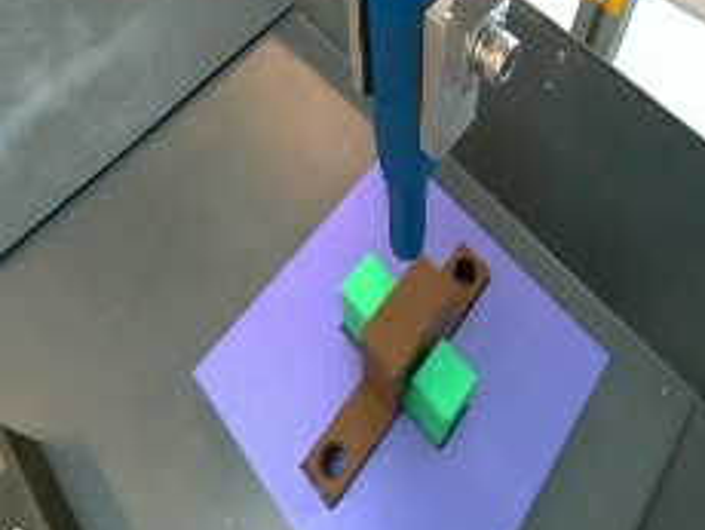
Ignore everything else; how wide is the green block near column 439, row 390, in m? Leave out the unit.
0.038

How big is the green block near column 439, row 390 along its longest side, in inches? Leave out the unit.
2.2

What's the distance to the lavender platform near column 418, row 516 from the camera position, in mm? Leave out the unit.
327

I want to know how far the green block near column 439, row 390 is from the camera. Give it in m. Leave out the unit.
0.308

